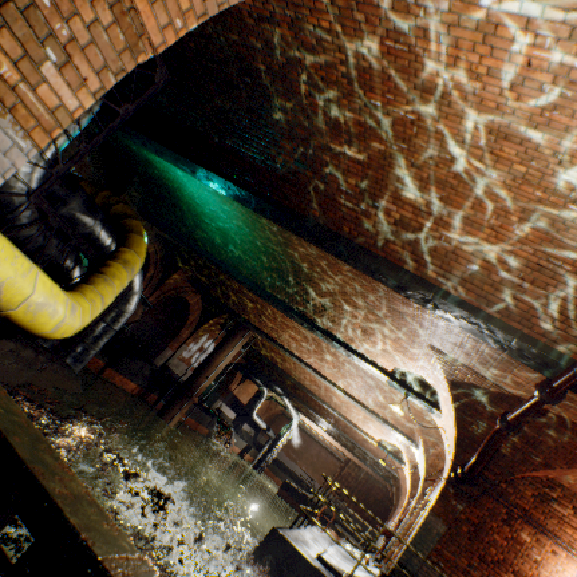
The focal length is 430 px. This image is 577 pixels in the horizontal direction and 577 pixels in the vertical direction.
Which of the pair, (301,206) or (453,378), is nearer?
(301,206)

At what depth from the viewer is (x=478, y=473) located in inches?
361

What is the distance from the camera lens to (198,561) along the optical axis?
776 inches

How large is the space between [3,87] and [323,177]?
197 inches

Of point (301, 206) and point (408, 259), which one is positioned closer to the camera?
point (408, 259)

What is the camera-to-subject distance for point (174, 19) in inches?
113

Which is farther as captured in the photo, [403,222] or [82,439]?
[403,222]

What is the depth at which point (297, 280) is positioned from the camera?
11294 millimetres

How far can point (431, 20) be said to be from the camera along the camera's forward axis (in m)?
3.96

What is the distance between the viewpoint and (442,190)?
5.54 m

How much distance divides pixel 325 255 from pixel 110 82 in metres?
6.27

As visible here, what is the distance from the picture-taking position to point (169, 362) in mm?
23559

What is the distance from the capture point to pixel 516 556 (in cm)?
869

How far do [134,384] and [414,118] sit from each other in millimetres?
17025

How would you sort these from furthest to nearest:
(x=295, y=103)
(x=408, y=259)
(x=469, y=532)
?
(x=469, y=532), (x=408, y=259), (x=295, y=103)

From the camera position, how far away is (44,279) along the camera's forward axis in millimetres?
2780

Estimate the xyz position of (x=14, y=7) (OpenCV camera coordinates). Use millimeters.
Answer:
(-1384, -1402, 2199)

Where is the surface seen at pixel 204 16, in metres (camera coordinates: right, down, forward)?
(-0.57, -1.80, 2.99)

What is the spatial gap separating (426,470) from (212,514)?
20123 mm

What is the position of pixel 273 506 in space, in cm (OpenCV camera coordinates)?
(-111, 1609, 3024)

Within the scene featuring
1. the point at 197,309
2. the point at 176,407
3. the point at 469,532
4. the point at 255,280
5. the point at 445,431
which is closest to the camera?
the point at 469,532

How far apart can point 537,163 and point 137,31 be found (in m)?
3.81

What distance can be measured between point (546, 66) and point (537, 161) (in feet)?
3.31
